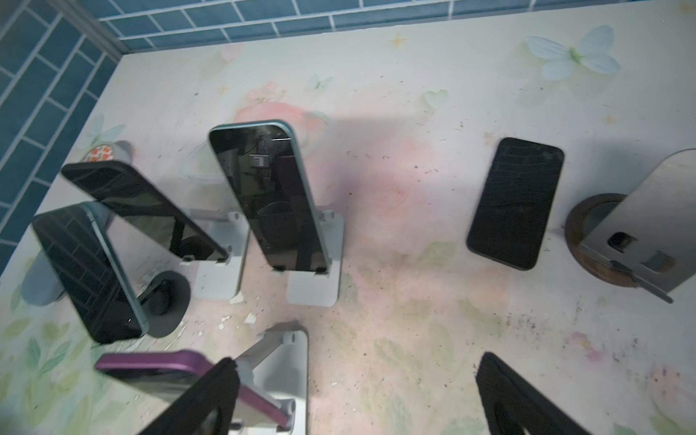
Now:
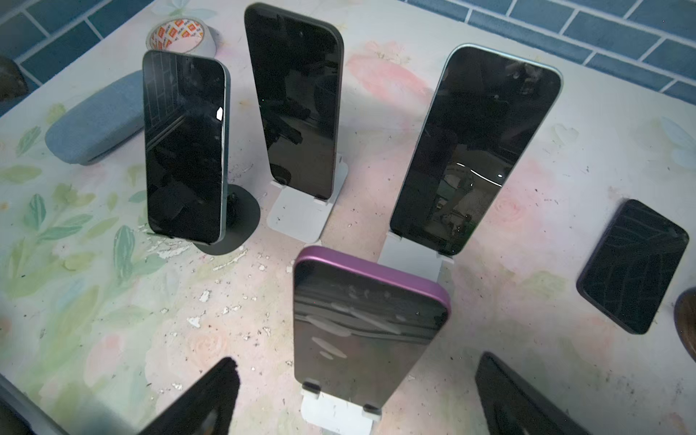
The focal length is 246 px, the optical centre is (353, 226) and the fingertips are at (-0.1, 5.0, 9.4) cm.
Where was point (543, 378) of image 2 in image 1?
[448, 343]
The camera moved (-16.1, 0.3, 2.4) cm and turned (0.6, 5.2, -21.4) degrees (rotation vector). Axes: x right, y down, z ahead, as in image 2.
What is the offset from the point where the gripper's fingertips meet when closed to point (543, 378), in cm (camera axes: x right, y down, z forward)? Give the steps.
Match in image 1: (448, 343)
Lens distortion: small
With the camera's turn undone = (448, 343) rotated by (-0.6, -5.2, 21.4) degrees = (376, 366)
Shift in x = 376 - 543 = -167 px
Pixels from centre = 376 - 353 = 23 px
Depth = (focal length * move right - pixels from centre * move ahead) / shift = (246 * (-16.1) - 23 * 2.4) / (-167) = (-3960.6 - 55.2) / (-167) = -4015.8 / (-167) = 24.0 cm
Right of the camera ~ 18.6 cm
Down from the camera ~ 13.9 cm
From the fingertips = (right, down, depth) - fingertips = (18.6, 13.9, 24.0) - (-0.1, 5.0, 9.4) = (18.7, 8.9, 14.6) cm
If I closed now, would that point be between the fingertips? no
